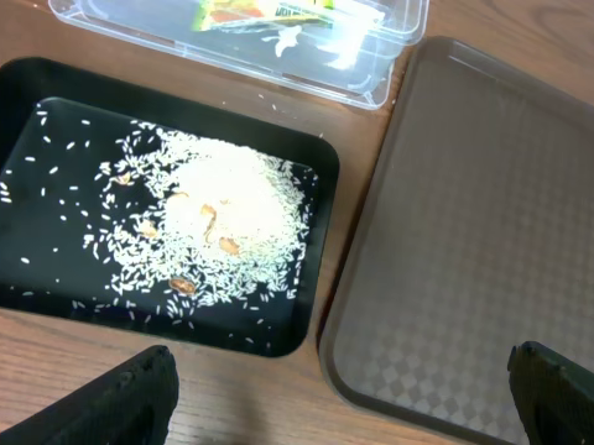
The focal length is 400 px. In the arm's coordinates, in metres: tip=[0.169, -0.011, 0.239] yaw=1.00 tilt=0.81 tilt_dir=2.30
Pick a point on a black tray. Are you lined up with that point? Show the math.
Black tray: pixel (36, 84)
Spot straight below the gripper: (255, 357)
Gap right in the image ~ -0.195 m
Gap up in the image ~ 0.211 m
Image right, in the arm's axes = (cos(yaw), sin(yaw)) = (cos(1.00), sin(1.00)) = (0.540, 0.841)
Image up, in the arm's axes = (-sin(yaw), cos(yaw)) = (-0.841, 0.540)
Move = gap right * image right + gap up * image up = -0.195 * (0.540, 0.841) + 0.211 * (-0.841, 0.540) = (-0.283, -0.050) m
Target = tip + move = (0.169, -0.011) + (-0.283, -0.050) = (-0.114, -0.061) m
Distance to move = sqrt((-0.283)**2 + (-0.050)**2) = 0.287 m
Lined up (within 0.02 m)? 0.287 >= 0.02, so no
